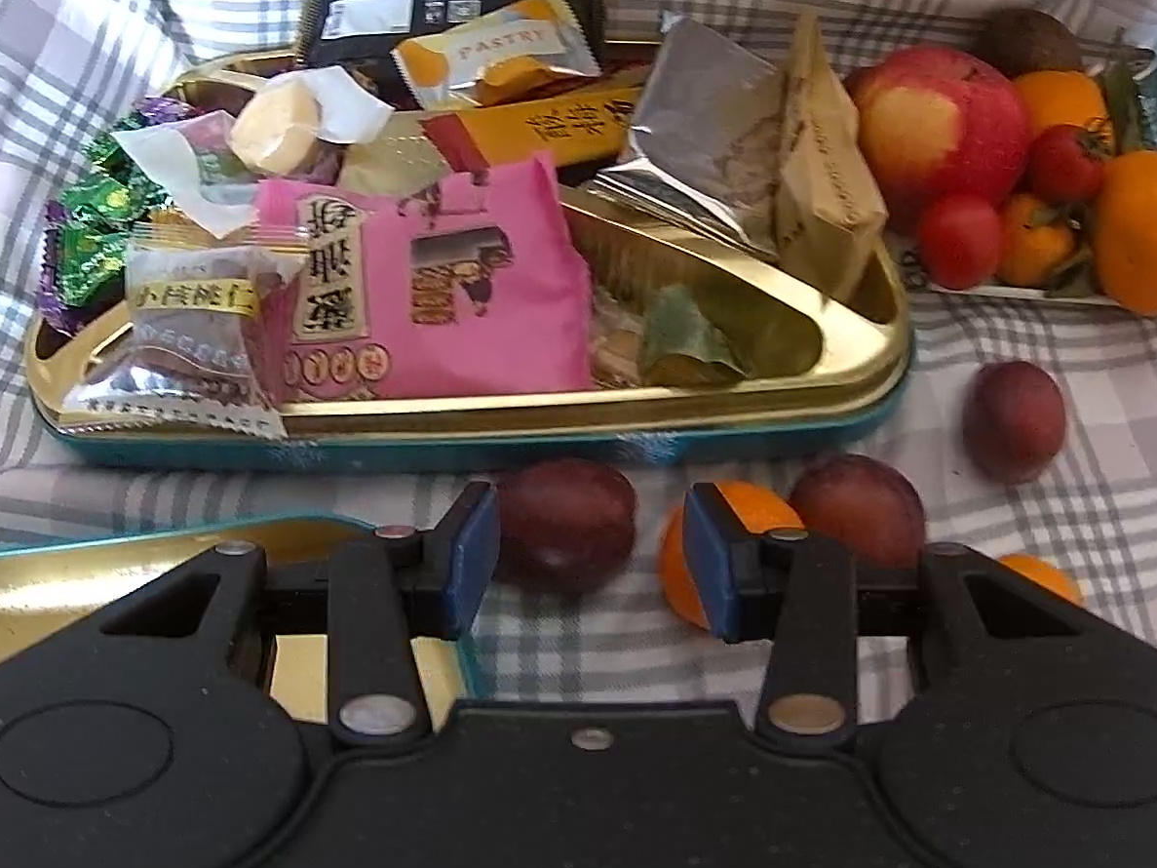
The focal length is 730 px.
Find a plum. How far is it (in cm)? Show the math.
Pixel: (570, 525)
Opposite edges: (566, 458), (566, 597)
Span in the image = 597 - 458 = 139 px
Actual span ~ 3.6 cm
Distance from the camera = focal length * actual span / span in the image = 730 * 3.6 / 139 = 18.9 cm
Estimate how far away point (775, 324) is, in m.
0.207
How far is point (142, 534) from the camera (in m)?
0.157
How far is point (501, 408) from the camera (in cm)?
18.8
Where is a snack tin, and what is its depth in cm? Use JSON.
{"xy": [492, 417], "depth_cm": 18.9}
